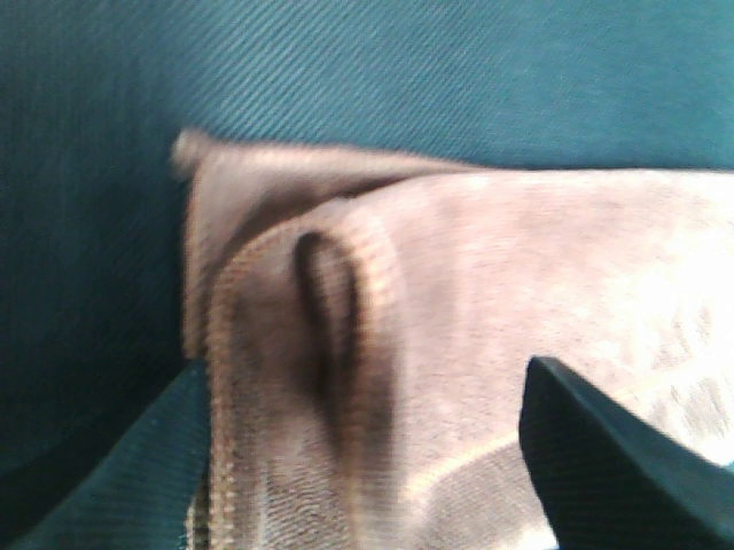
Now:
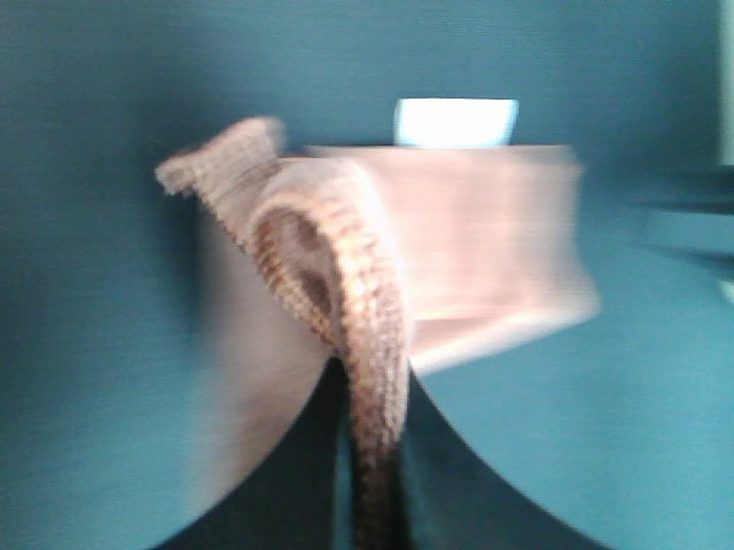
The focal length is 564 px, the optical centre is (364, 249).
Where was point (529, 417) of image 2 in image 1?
out of view
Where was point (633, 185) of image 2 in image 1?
out of view
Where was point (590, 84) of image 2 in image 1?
out of view
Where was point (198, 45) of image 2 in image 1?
[520, 29]
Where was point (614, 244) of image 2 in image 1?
out of view
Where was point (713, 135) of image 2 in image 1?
out of view
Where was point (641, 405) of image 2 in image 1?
out of view
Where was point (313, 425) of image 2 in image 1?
on the gripper
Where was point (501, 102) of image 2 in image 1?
out of view
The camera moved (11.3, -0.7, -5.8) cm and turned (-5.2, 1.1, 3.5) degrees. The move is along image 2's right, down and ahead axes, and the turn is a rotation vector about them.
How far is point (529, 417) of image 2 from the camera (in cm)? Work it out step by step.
In image 1: out of view, so can't triangulate
Depth by eye ≈ 37.5 cm
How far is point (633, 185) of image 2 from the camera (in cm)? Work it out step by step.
In image 1: out of view, so can't triangulate
Depth by eye ≈ 41.4 cm
